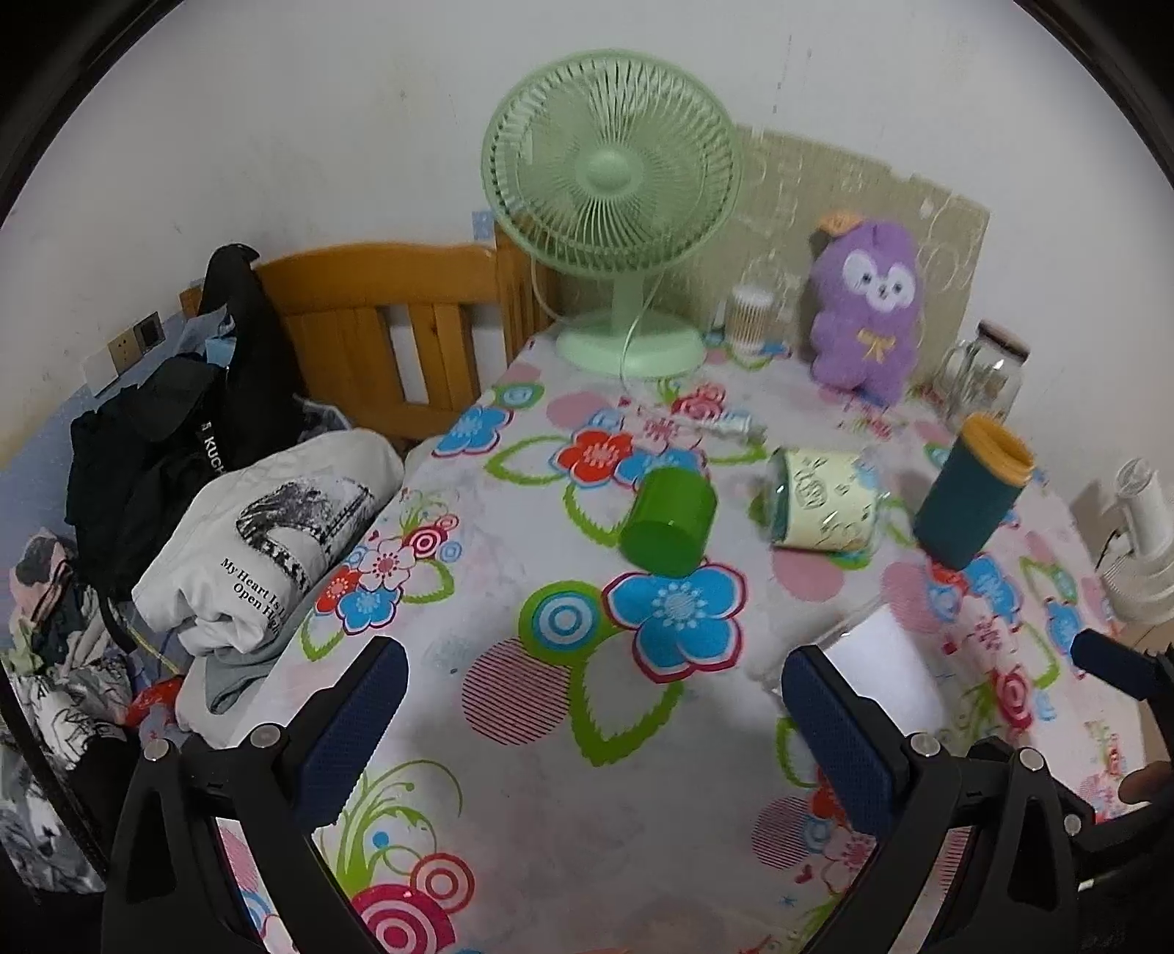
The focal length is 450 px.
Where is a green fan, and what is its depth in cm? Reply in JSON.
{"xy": [609, 157], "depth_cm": 26.7}
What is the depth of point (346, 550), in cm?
45.6
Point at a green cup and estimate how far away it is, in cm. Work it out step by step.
Pixel: (670, 518)
Endpoints: (649, 573), (693, 470)
Span in the image = √((693 - 649)² + (573 - 470)²) = 112 px
True span ≈ 6.7 cm
Depth = focal length × true span / span in the image = 450 × 6.7 / 112 = 26.9 cm
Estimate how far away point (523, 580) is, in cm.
27.2
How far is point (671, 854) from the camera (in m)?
0.159
